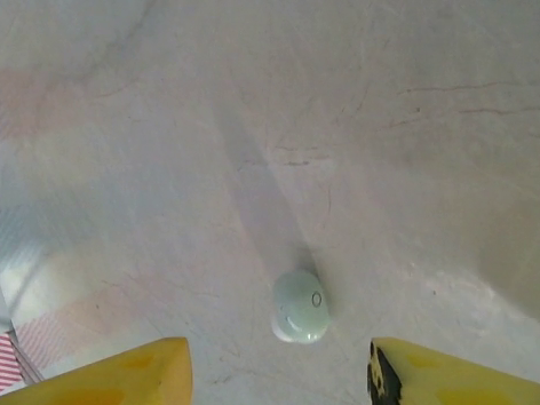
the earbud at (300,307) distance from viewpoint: 13 cm
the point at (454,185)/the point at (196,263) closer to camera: the point at (454,185)
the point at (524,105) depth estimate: 8 cm
